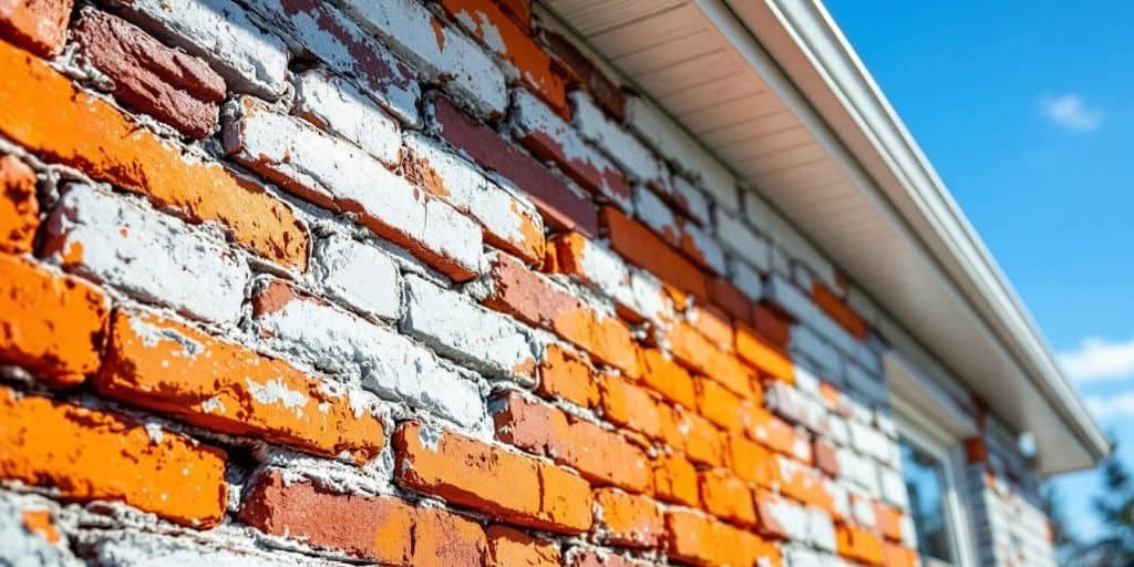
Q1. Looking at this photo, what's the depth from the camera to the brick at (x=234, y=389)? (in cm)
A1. The brick at (x=234, y=389) sits about 95.9cm away.

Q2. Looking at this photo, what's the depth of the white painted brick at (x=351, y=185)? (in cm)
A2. The white painted brick at (x=351, y=185) sits about 108.5cm away.

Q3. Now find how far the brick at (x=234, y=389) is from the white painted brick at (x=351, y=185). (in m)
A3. That's roughly 0.192m.

